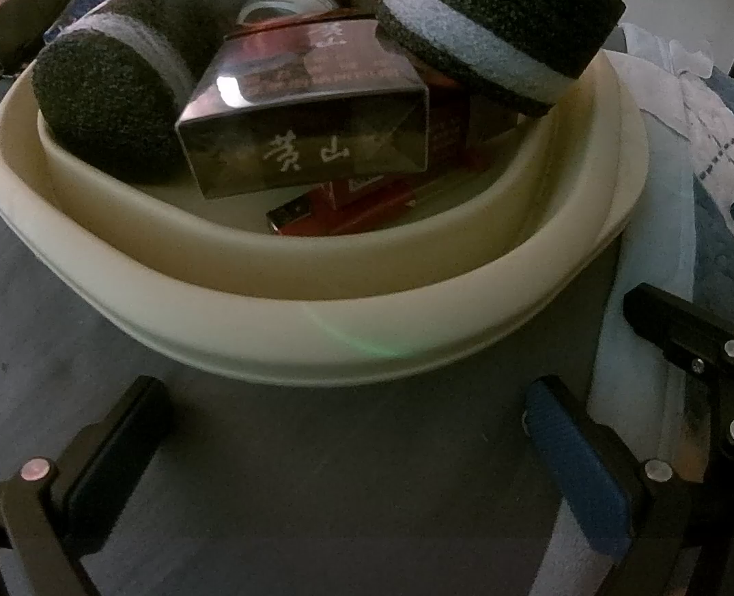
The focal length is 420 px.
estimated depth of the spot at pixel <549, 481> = 112 millimeters.
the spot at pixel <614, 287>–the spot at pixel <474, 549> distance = 103 millimeters.
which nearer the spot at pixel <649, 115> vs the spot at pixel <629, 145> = The spot at pixel <629, 145>.
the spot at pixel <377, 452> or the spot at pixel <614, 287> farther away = The spot at pixel <614, 287>.
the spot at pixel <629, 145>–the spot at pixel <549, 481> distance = 128 millimeters.
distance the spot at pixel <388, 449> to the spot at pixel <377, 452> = 3 millimeters.
